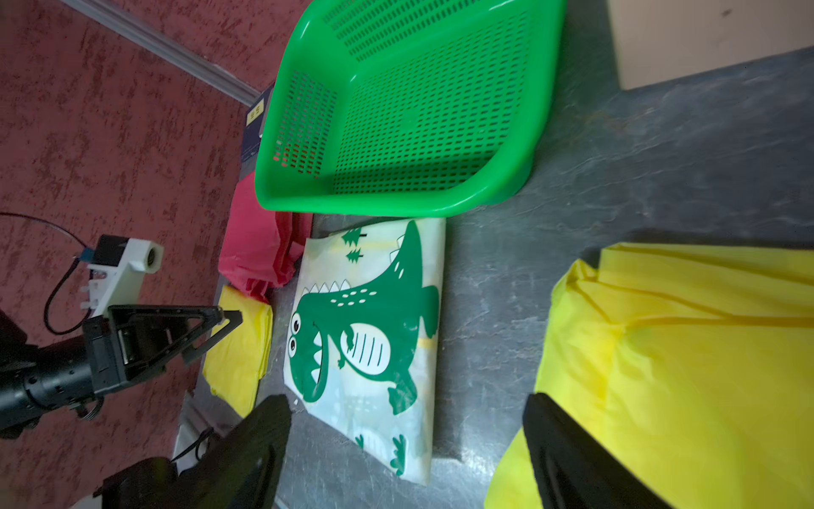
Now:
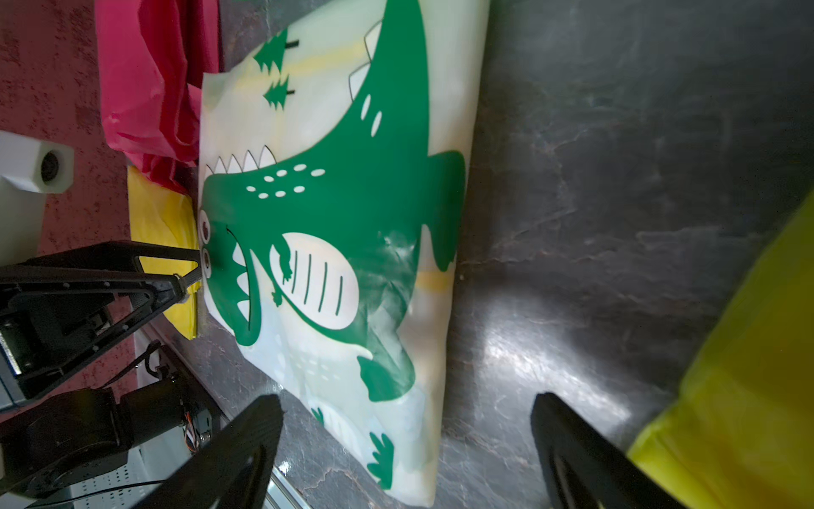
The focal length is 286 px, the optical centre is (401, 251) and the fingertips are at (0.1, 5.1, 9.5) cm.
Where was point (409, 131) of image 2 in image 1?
[415, 277]
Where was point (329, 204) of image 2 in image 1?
[377, 308]
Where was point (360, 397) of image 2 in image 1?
[387, 415]
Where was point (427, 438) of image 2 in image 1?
[424, 434]
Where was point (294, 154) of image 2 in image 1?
[360, 284]
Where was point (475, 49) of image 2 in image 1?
[440, 247]
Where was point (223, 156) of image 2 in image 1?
[318, 283]
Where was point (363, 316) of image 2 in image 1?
[392, 363]
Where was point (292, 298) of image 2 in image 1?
[351, 360]
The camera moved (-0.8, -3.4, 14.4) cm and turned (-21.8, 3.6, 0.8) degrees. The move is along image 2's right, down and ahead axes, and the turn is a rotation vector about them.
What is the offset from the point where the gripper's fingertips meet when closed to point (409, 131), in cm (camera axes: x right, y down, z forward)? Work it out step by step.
Same point in image 1: (415, 277)
Lens distortion: small, but non-square pixels can throw off triangulation
Depth by eye ≈ 10.9 cm
Right of the camera ≈ 0.3 cm
Down from the camera ≈ -4.3 cm
Offset = (right, down, depth) - fingertips = (0.3, -4.3, 10.9) - (0.1, 5.1, 9.5) = (0.2, -9.4, 1.4) cm
Is that point where the fingertips would close? no
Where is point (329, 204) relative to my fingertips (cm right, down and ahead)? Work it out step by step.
Same point in image 1: (377, 308)
Lens distortion: small
Corrected for the turn = (377, 308) rotated by (21.8, -3.6, -0.8) degrees = (359, 198)
Disparity in x = 359 - 329 = 30 px
Pixels from centre = 359 - 401 = -42 px
Depth = (focal length * move right - pixels from centre * move ahead) / disparity = (286 * (-0.8) - (-42) * 14.4) / 30 = (-228.8 - (-604.8)) / 30 = 376 / 30 = 12.5 cm
Right of the camera ≈ -3.2 cm
Down from the camera ≈ -1.9 cm
Offset = (right, down, depth) - fingertips = (-3.2, -1.9, 12.5) - (0.1, 5.1, 9.5) = (-3.3, -7.0, 3.0) cm
Is that point where the fingertips would close? no
